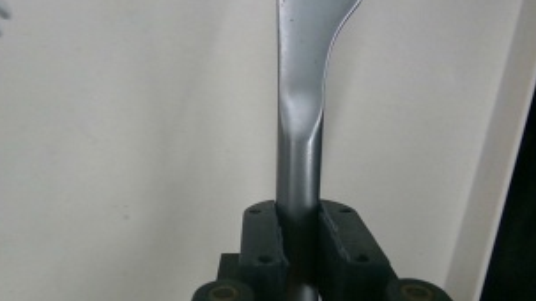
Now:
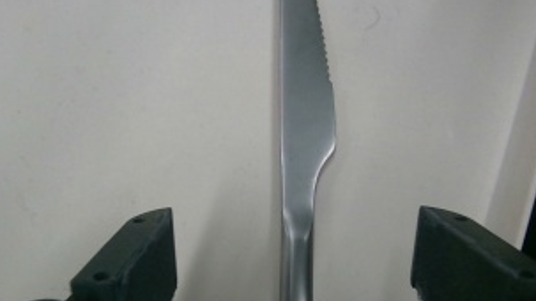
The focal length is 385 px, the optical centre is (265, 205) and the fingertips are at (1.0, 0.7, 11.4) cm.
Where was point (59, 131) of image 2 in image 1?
[115, 68]
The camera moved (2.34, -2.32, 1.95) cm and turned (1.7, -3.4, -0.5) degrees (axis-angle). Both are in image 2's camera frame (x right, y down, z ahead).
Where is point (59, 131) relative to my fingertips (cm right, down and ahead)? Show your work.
In image 1: (115, 68)
Lens distortion: small
Corrected for the turn = (115, 68) rotated by (-1.7, 3.4, 0.5) degrees = (143, 82)
Shift in x = 143 - 59 = 84 px
Pixels from centre = 143 - 265 = -122 px
Depth = (focal length × move right - pixels from centre × move ahead) / shift = (385 × 2.34 - (-122) × 1.95) / 84 = (900.9 - (-237.9)) / 84 = 1138.8 / 84 = 13.6 cm
Right of the camera = (x - centre x) × depth / focal length = (59 - 265) × 13.6 / 385 = -7.3 cm
Down from the camera = (y - centre y) × depth / focal length = (131 - 205) × 13.6 / 385 = -2.6 cm
From the fingertips = (right, down, depth) - fingertips = (-7.3, -2.6, 13.6) - (1.0, 0.7, 11.4) = (-8.3, -3.3, 2.2) cm
Between the fingers? no
